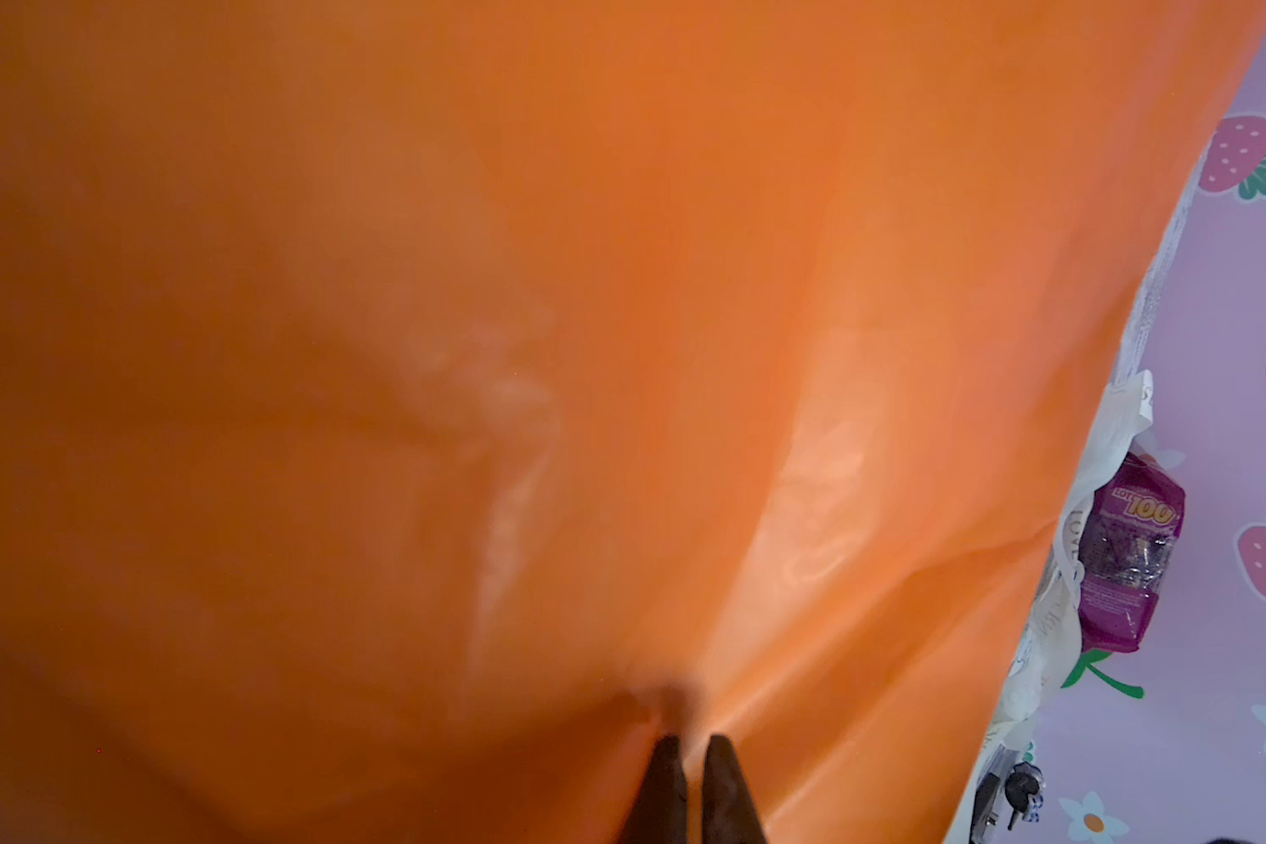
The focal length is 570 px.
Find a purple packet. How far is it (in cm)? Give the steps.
Pixel: (1136, 522)
Edge pixels: (1092, 648), (1154, 462)
Size in the image = sqrt((1154 - 1092)^2 + (648 - 462)^2) = 196 px
True size: about 16.7 cm
Depth = focal length * true size / size in the image = 570 * 16.7 / 196 = 48.6 cm
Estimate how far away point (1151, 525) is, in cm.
48.5
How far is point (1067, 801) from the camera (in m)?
0.644
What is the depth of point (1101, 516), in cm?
50.3
